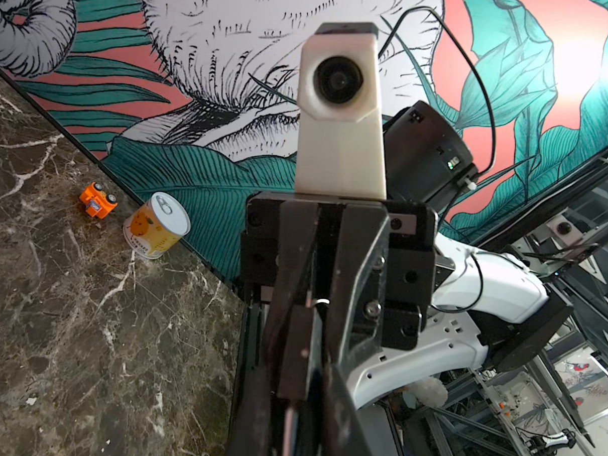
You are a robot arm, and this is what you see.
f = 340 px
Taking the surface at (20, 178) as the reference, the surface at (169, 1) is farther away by 9.9 centimeters.
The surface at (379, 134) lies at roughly 16.2 centimeters from the camera.
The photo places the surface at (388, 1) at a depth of 52.2 centimeters.
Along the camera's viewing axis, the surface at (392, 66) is 56.9 centimeters out.
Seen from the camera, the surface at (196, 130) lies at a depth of 59.9 centimeters.
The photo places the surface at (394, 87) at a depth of 58.6 centimeters.
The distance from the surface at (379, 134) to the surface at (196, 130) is 51.0 centimeters.
